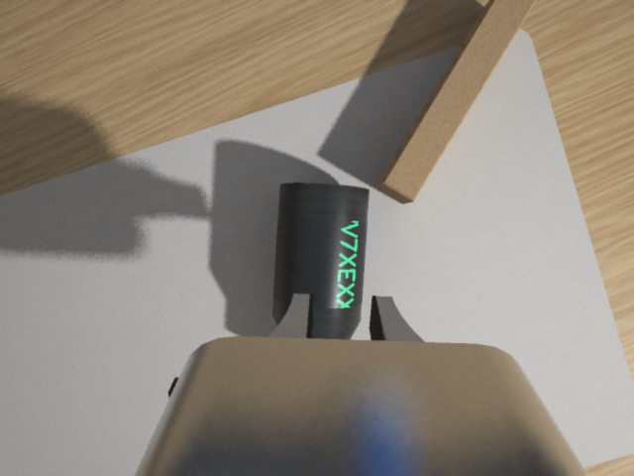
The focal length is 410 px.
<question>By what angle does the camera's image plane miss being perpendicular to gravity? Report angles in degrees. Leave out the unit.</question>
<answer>3</answer>
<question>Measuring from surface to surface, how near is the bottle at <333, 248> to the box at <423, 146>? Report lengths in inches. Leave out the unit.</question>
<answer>0.2</answer>
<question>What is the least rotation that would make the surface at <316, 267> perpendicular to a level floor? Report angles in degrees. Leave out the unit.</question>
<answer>87</answer>
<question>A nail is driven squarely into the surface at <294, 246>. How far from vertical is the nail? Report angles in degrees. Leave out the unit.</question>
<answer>33</answer>
